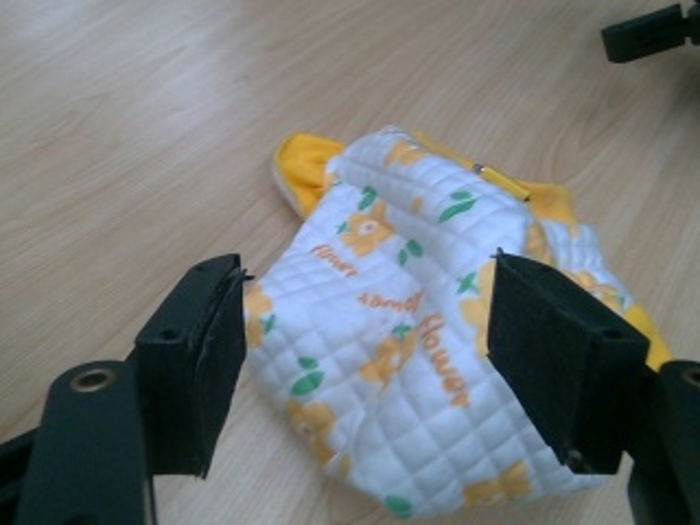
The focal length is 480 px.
Please estimate how far the spot at (57, 261) lies from the spot at (195, 344). In cm, please. Tell me briefly.

Estimated: 21.5 cm.

Can you tell how far the spot at (75, 84) is from the camera, in cm? Tell me briefly.

Around 31.8 cm.

need distance the spot at (292, 497) to the spot at (47, 108)
In cm, please. Tell me briefly.

29.0 cm or so.

What's the distance to the spot at (607, 401) from the camera position, in cm? Answer in a sentence.

I'd say 7.2 cm.

Please report the distance between the lens and the spot at (47, 108). In cm, please. Answer in a sentence.

It's 30.3 cm away.

How far is the spot at (607, 401) located from the spot at (75, 84), in cm? Tell me briefly.

Roughly 36.7 cm in a straight line.

Camera-to-spot at (57, 261) range, in cm? Answer in a sentence.

It's about 24.0 cm away.

